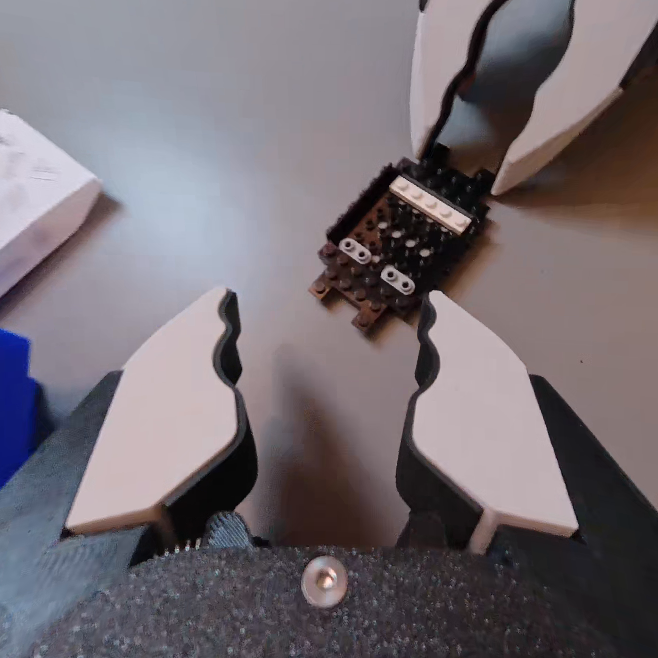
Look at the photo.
Give the depth of point (58, 240) relative to the camera.

192 mm

I'd like to know which is nearer the camera: point (294, 641) or point (451, 237).

point (294, 641)

How far does the camera sit from point (550, 563)?

56 mm

Work out how far point (451, 237) is from point (294, 641).

155 mm

Which of point (509, 294) and point (374, 161) is at the greater distance from the camera?

point (374, 161)

